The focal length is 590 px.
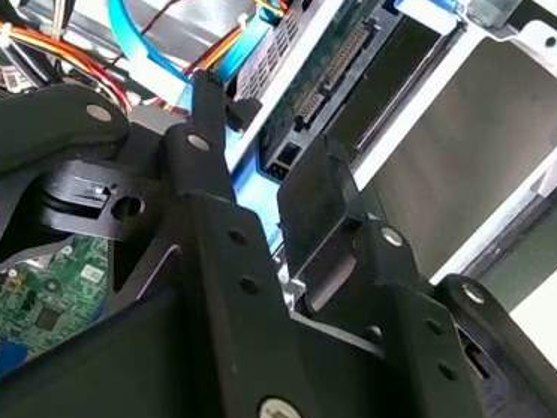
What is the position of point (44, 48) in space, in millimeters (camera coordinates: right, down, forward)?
(-92, -63, 221)

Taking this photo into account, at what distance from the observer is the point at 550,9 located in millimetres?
157

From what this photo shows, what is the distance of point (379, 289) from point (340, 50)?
0.094 metres

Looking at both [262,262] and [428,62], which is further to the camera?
[428,62]

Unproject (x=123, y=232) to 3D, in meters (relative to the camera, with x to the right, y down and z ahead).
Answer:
(-0.030, 0.005, 0.112)

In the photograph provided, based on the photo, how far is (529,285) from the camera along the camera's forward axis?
0.657 ft

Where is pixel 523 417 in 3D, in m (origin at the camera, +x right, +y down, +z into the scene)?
(0.041, 0.035, 0.107)

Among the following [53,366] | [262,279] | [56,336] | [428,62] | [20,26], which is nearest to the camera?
[53,366]

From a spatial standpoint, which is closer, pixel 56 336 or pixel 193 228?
pixel 193 228

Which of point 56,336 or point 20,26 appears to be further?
point 56,336

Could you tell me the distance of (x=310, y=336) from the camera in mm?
91

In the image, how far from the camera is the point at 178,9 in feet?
1.027

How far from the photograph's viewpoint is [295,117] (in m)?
0.189

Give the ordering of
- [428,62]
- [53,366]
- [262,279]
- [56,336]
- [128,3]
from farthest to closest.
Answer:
[56,336] > [128,3] > [428,62] > [262,279] > [53,366]

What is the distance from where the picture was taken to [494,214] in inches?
7.61

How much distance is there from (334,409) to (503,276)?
0.133 m

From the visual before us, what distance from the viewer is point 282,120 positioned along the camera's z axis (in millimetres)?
195

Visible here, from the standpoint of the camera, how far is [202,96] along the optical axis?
137mm

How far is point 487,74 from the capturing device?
0.271 meters

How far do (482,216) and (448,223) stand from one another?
2.1 cm

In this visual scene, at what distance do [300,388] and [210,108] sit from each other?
0.076 metres
